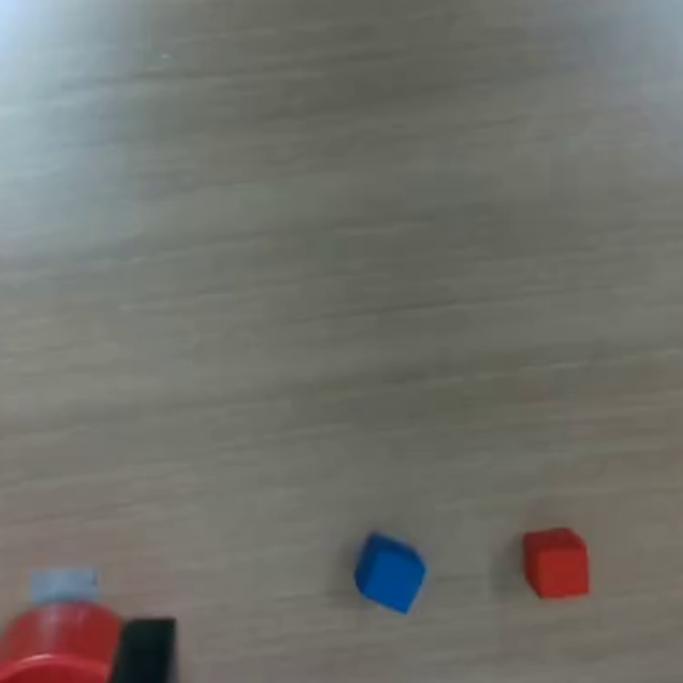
Prompt: Keeping the cube at [392, 572] where it is, which way must the red cup be moved to reach it, right or left?
Response: Right.

Prompt: Is the measured width of the cube at [392, 572] below 0.06 m? (yes/no)
Response: Yes.

